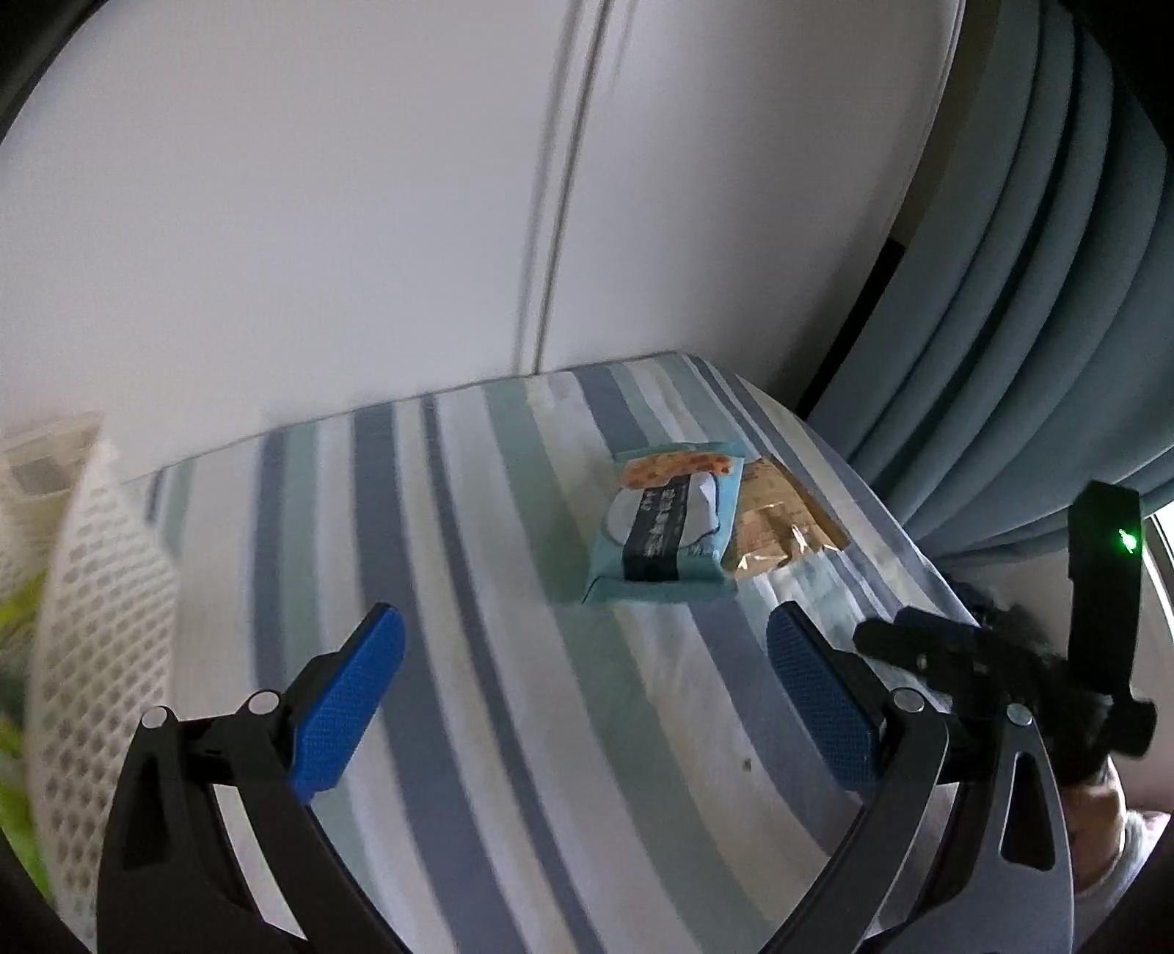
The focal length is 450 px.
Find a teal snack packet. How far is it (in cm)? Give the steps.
Position in the image: (666, 528)
Edge pixels: (603, 518), (732, 527)
Size in pixels = √((732 − 603)² + (527 − 518)²) = 129 px
True size ≈ 6.5 cm
Distance from the camera = focal length × true size / size in pixels = 450 × 6.5 / 129 = 22.7 cm
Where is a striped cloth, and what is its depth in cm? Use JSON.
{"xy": [564, 776], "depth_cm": 16.5}
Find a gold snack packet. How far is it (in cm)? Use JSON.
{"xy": [780, 525], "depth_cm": 24.2}
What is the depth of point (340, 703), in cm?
7.0
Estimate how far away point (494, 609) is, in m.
0.21
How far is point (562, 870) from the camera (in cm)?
13.5
